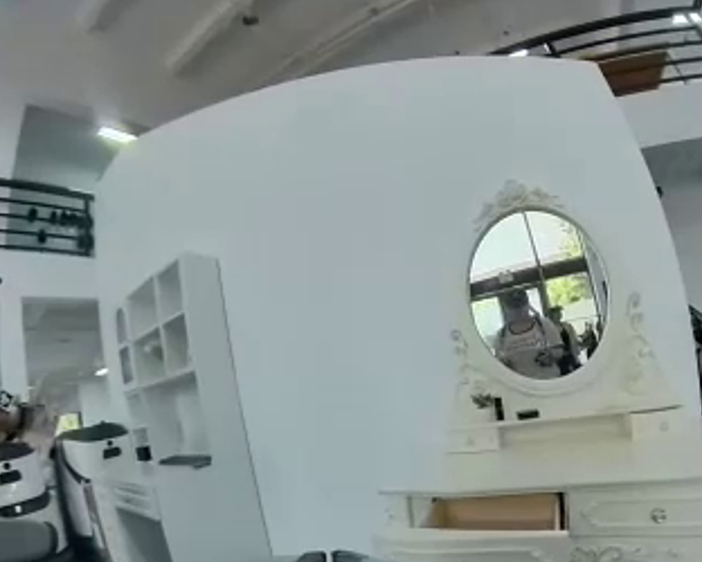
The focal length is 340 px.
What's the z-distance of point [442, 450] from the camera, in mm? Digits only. 1044
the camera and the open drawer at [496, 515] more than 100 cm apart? no
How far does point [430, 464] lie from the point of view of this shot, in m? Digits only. 0.93
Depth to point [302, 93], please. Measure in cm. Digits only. 179
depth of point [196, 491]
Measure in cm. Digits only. 128
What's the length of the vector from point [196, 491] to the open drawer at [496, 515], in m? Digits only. 1.32
